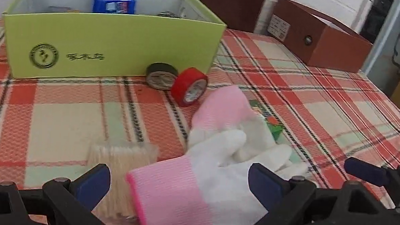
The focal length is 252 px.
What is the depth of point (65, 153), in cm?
21.2
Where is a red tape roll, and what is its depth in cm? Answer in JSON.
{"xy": [190, 86], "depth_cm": 28.7}
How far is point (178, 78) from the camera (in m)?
0.289
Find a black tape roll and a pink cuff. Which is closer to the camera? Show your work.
Black tape roll: pixel (161, 76), depth ≈ 31.0 cm
Pink cuff: pixel (182, 198), depth ≈ 18.4 cm
Compare the depths: 18.4 < 31.0
Answer: pink cuff
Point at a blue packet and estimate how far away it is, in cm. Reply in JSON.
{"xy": [114, 1], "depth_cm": 33.7}
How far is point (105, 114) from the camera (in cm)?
26.1
